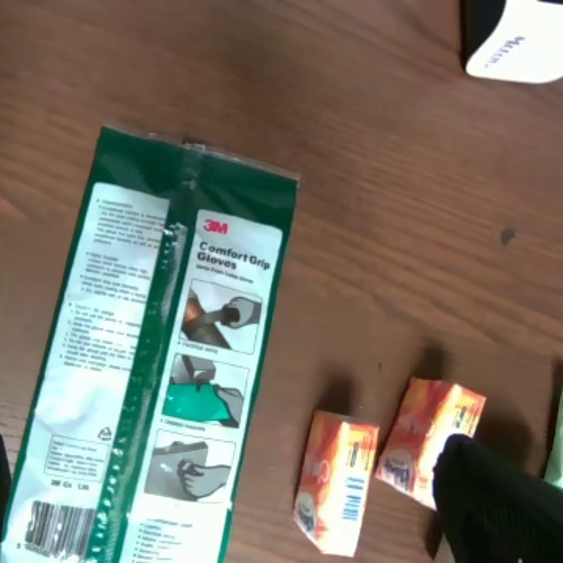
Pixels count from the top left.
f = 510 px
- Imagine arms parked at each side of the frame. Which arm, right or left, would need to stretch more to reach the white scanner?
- Left
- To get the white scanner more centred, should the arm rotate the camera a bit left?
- No
